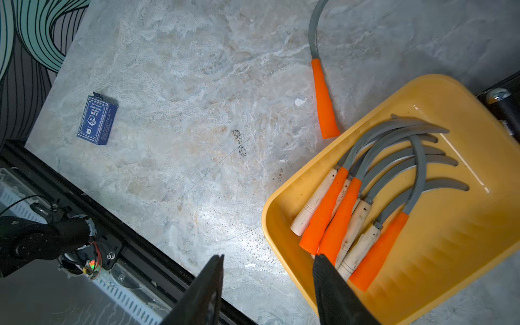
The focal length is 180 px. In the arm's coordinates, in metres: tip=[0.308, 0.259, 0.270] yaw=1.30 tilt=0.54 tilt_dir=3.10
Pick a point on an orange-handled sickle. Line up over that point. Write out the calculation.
Orange-handled sickle: pixel (334, 234)
Going straight down, the gripper lands at: (283, 198)
Offset right in the picture: about 0.086 m
Offset up in the picture: about -0.047 m
Picture right, in the arm's axes = (cos(yaw), sin(yaw)) = (cos(1.30), sin(1.30)) = (0.267, 0.964)
Picture up, in the arm's axes = (-sin(yaw), cos(yaw)) = (-0.964, 0.267)
Move = offset right * picture right + offset up * picture up = 0.086 * (0.267, 0.964) + (-0.047) * (-0.964, 0.267) = (0.068, 0.070) m
New position = tip + move = (0.308, 0.259) + (0.068, 0.070) = (0.376, 0.329) m
Length of the move = sqrt(0.068^2 + 0.070^2) = 0.098 m
Already lined up (within 0.02 m)? 0.098 >= 0.02, so no
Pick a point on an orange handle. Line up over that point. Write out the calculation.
Orange handle: pixel (311, 238)
Going straight down, the gripper lands at: (283, 198)
Offset right in the picture: about 0.049 m
Offset up in the picture: about -0.056 m
Picture right, in the arm's axes = (cos(yaw), sin(yaw)) = (cos(1.30), sin(1.30)) = (0.267, 0.964)
Picture up, in the arm's axes = (-sin(yaw), cos(yaw)) = (-0.964, 0.267)
Move = offset right * picture right + offset up * picture up = 0.049 * (0.267, 0.964) + (-0.056) * (-0.964, 0.267) = (0.067, 0.032) m
New position = tip + move = (0.308, 0.259) + (0.067, 0.032) = (0.375, 0.291) m
Length of the move = sqrt(0.067^2 + 0.032^2) = 0.074 m
Already lined up (within 0.02 m)? 0.074 >= 0.02, so no
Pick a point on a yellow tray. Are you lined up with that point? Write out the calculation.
Yellow tray: pixel (461, 234)
Going straight down, the gripper lands at: (283, 198)
Offset right in the picture: about 0.290 m
Offset up in the picture: about -0.045 m
Picture right, in the arm's axes = (cos(yaw), sin(yaw)) = (cos(1.30), sin(1.30)) = (0.267, 0.964)
Picture up, in the arm's axes = (-sin(yaw), cos(yaw)) = (-0.964, 0.267)
Move = offset right * picture right + offset up * picture up = 0.290 * (0.267, 0.964) + (-0.045) * (-0.964, 0.267) = (0.121, 0.268) m
New position = tip + move = (0.308, 0.259) + (0.121, 0.268) = (0.429, 0.527) m
Length of the move = sqrt(0.121^2 + 0.268^2) = 0.294 m
Lined up (within 0.02 m)? 0.294 >= 0.02, so no
